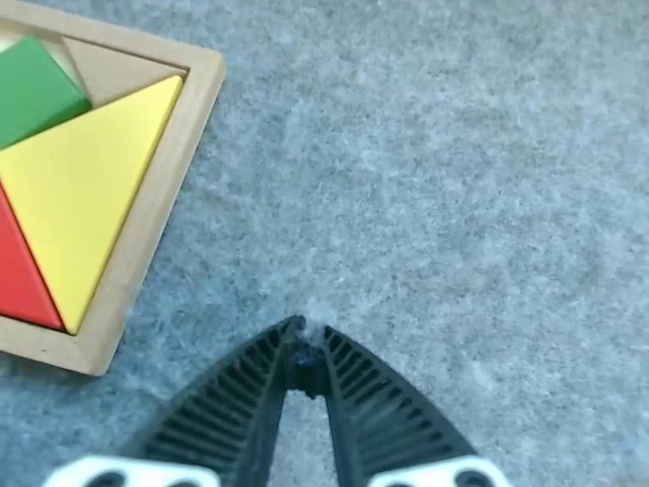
Does pixel [69, 252] fall at a range of less than 20 cm from the camera?
[A] No [B] Yes
[B] Yes
Does pixel [148, 156] fall at a range of less than 6.4 cm from the camera?
[A] Yes [B] No
[B] No
Does pixel [625, 53] fall at a range of less than 10 cm from the camera?
[A] Yes [B] No
[B] No
Does pixel [297, 213] fall at a range of less than 7 cm from the camera?
[A] No [B] Yes
[A] No
Does pixel [379, 256] fall at a range of less than 30 cm from the camera?
[A] Yes [B] No
[A] Yes
Does pixel [408, 395] fall at a range of less than 7 cm from the camera?
[A] No [B] Yes
[A] No
Please tell me the depth of pixel [304, 226] as seen from the camera.
[A] 9 cm [B] 2 cm [C] 4 cm [D] 16 cm
[D] 16 cm
